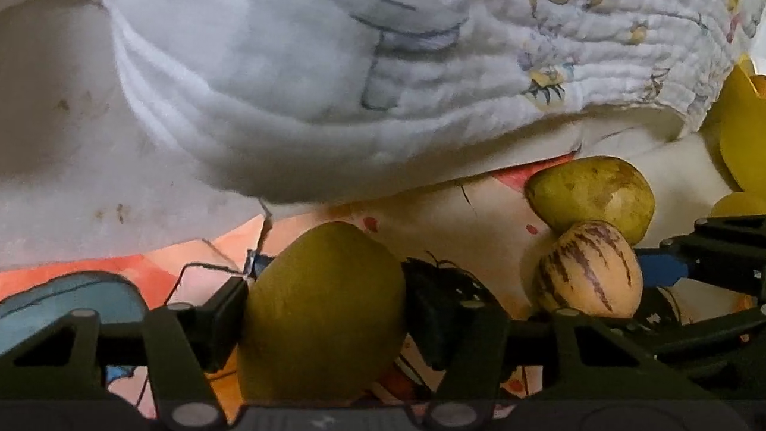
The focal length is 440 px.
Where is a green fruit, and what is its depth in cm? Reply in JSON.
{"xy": [321, 309], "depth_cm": 12.1}
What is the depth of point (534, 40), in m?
0.133
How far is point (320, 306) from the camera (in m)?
0.122
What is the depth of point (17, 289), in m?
0.149
